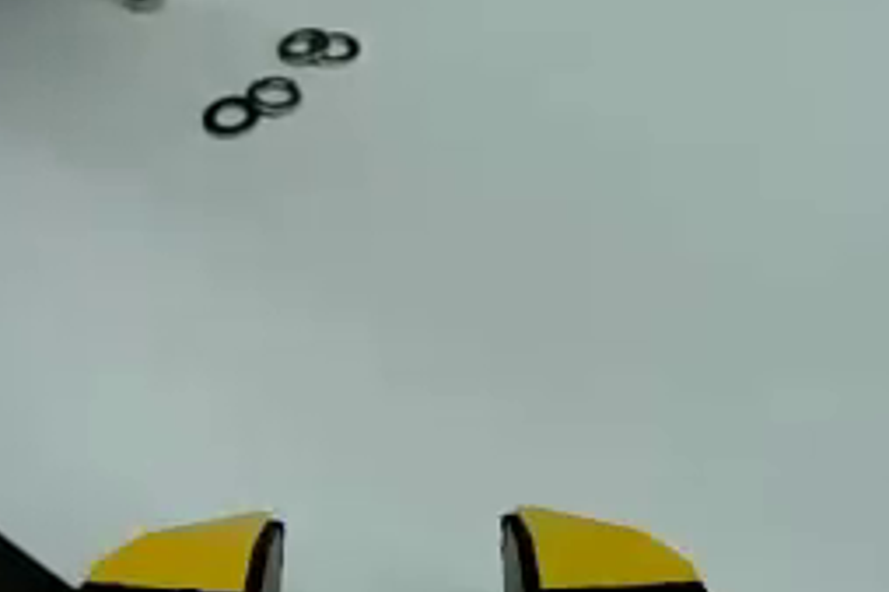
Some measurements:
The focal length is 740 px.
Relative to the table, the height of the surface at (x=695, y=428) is 0.0 centimeters.
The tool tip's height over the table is 2.7 centimeters.
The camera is 15.9 centimeters above the table.
